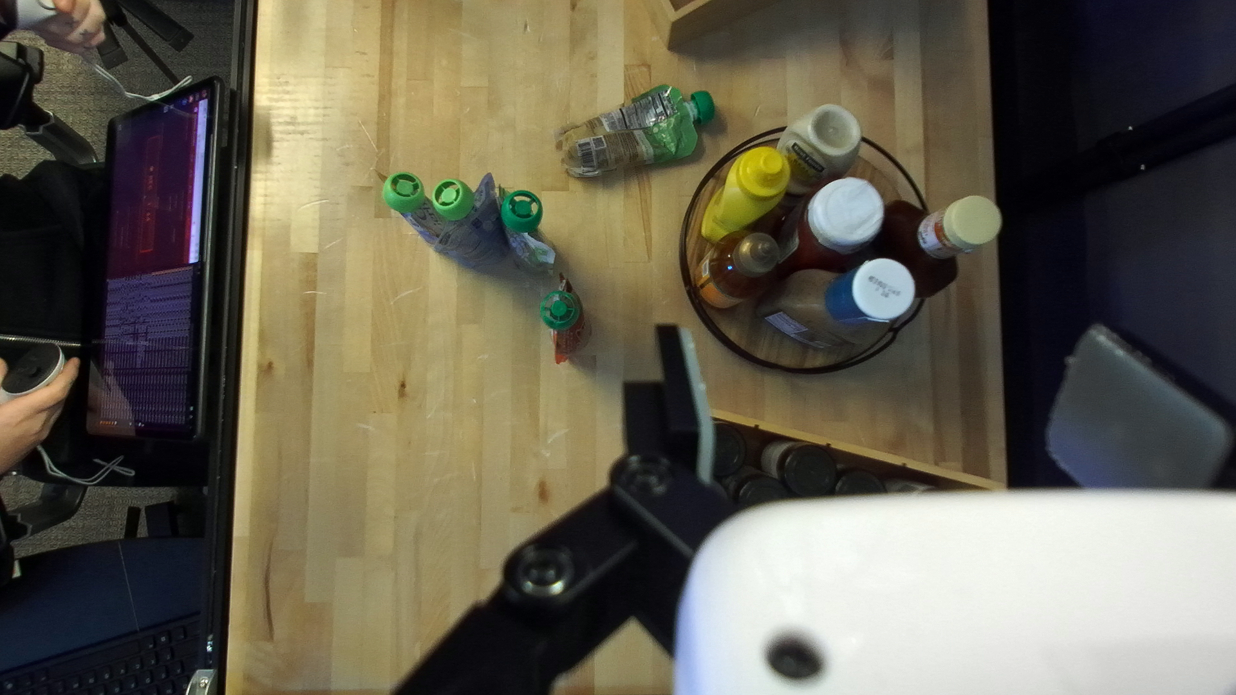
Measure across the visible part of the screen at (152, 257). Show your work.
Physical span ≈ 35.0 cm
Endpoints: (141, 434), (163, 104)
Span in the image = √((163 − 141)² + (434 − 104)²) = 331 px
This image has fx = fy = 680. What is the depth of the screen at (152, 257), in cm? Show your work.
Depth = focal length × physical span ÷ span in the image = 680 × 35.0 ÷ 331 = 71.9 cm
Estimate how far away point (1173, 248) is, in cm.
67.9
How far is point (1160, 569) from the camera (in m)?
0.077
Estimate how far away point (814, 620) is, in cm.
7.6
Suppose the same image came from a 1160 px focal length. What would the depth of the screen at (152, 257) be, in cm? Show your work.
Depth = focal length × physical span ÷ span in the image = 1160 × 35.0 ÷ 331 = 122.7 cm
